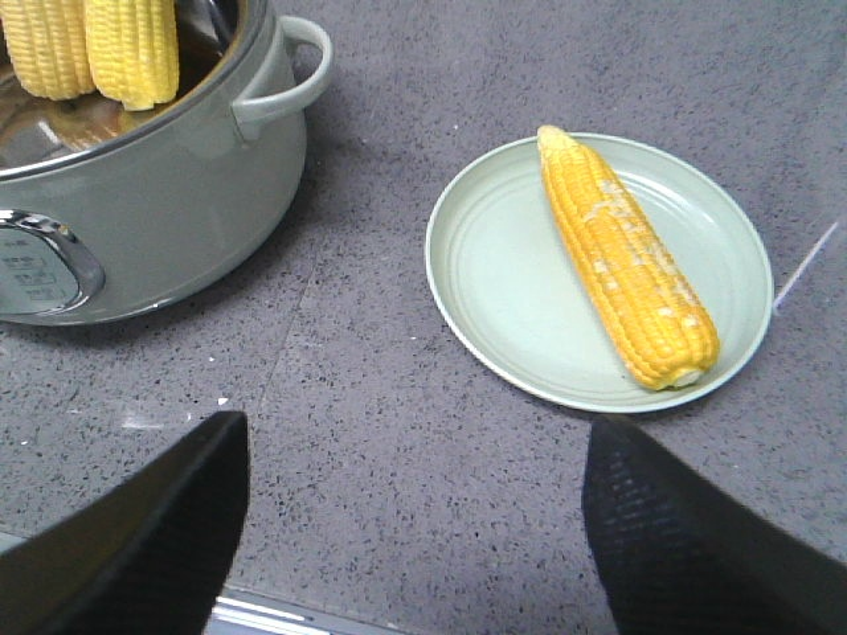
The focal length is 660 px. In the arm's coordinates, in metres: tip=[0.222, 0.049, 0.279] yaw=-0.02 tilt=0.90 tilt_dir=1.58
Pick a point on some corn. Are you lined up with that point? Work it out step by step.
Corn: at (657, 323)
Going straight down, the gripper lands at: (430, 598)
Gap right in the picture ≈ 0.113 m
Gap up in the picture ≈ 0.121 m
Picture right, in the arm's axes = (cos(yaw), sin(yaw)) = (cos(-0.02), sin(-0.02)) = (1.000, -0.020)
Picture up, in the arm's axes = (-sin(yaw), cos(yaw)) = (0.020, 1.000)
Move = gap right · picture right + gap up · picture up = 0.113 · (1.000, -0.020) + 0.121 · (0.020, 1.000) = (0.115, 0.119) m
Goal = tip + move = (0.222, 0.049) + (0.115, 0.119) = (0.337, 0.168) m
Length of the move = √(0.115² + 0.119²) = 0.165 m
Lined up (within 0.02 m)? 0.165 ≥ 0.02, so no
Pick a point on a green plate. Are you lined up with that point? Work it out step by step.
Green plate: at (504, 283)
Going straight down, the gripper lands at: (430, 598)
Gap right in the picture ≈ 0.044 m
Gap up in the picture ≈ 0.171 m
Picture right, in the arm's axes = (cos(yaw), sin(yaw)) = (cos(-0.02), sin(-0.02)) = (1.000, -0.020)
Picture up, in the arm's axes = (-sin(yaw), cos(yaw)) = (0.020, 1.000)
Move = gap right · picture right + gap up · picture up = 0.044 · (1.000, -0.020) + 0.171 · (0.020, 1.000) = (0.047, 0.170) m
Goal = tip + move = (0.222, 0.049) + (0.047, 0.170) = (0.269, 0.219) m
Length of the move = √(0.047² + 0.170²) = 0.176 m
Lined up (within 0.02 m)? 0.176 ≥ 0.02, so no
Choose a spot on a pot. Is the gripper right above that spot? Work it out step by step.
Pot: at (130, 211)
Going straight down, the gripper lands at: (430, 598)
Gap right in the picture ≈ -0.138 m
Gap up in the picture ≈ 0.151 m
Picture right, in the arm's axes = (cos(yaw), sin(yaw)) = (cos(-0.02), sin(-0.02)) = (1.000, -0.020)
Picture up, in the arm's axes = (-sin(yaw), cos(yaw)) = (0.020, 1.000)
Move = gap right · picture right + gap up · picture up = -0.138 · (1.000, -0.020) + 0.151 · (0.020, 1.000) = (-0.135, 0.154) m
Goal = tip + move = (0.222, 0.049) + (-0.135, 0.154) = (0.087, 0.203) m
Length of the move = √((-0.135)² + 0.154²) = 0.205 m
Lined up (within 0.02 m)? 0.205 ≥ 0.02, so no
